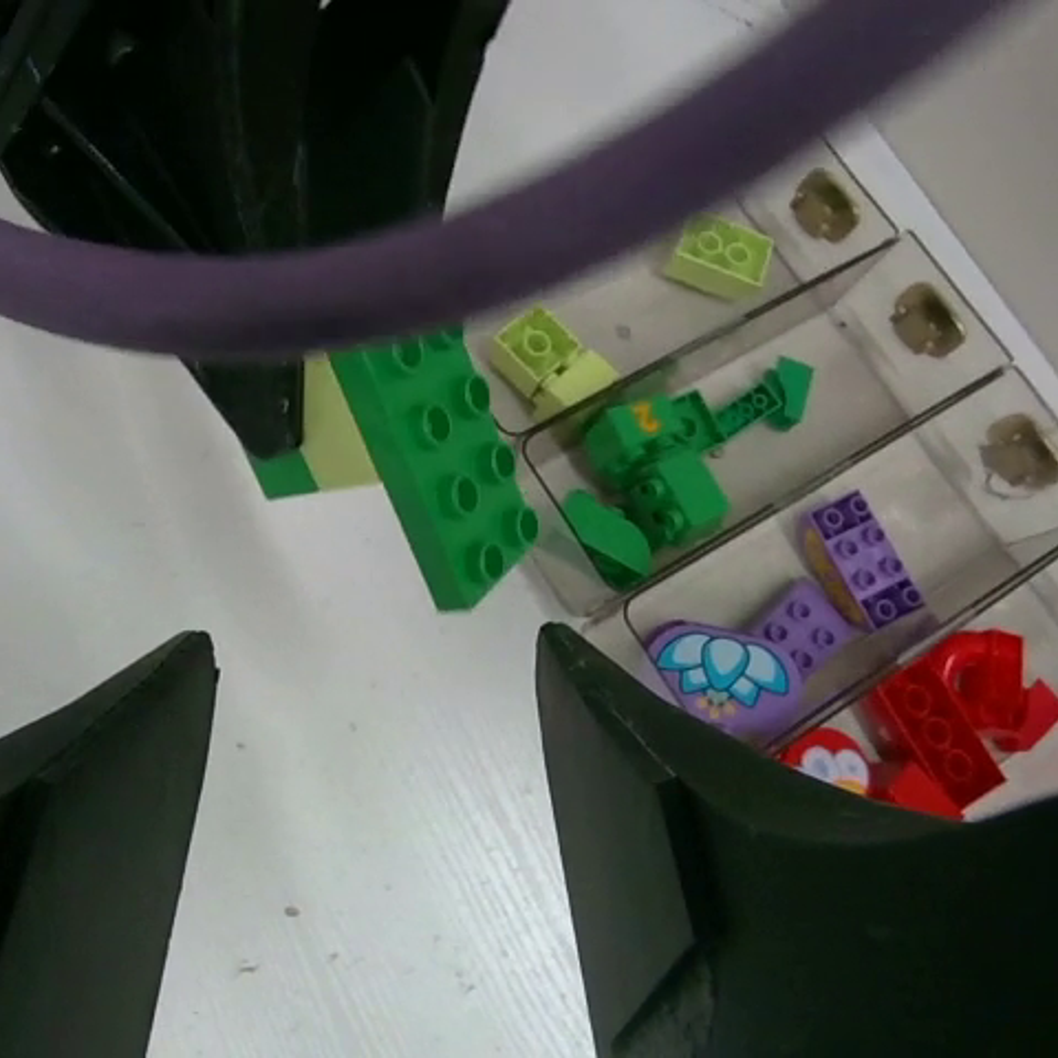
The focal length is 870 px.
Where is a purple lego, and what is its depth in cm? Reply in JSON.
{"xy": [854, 560], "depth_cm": 40.6}
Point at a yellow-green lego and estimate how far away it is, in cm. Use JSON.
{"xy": [721, 258], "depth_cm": 45.2}
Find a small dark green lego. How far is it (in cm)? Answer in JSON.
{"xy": [417, 397], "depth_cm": 18.0}
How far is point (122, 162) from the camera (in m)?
0.160
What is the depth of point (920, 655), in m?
0.356
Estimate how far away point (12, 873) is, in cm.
7.4
